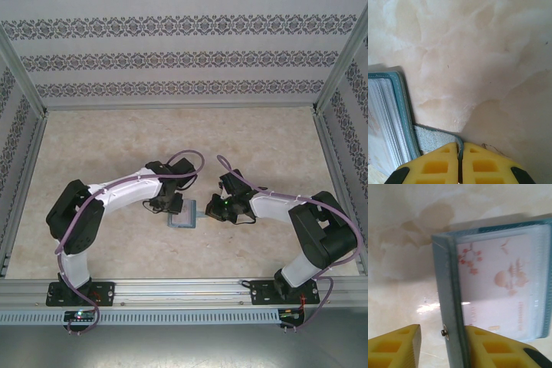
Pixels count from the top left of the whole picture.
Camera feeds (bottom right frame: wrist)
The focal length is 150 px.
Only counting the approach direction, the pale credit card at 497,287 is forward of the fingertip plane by 2.8cm.
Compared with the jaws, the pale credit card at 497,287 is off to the right.
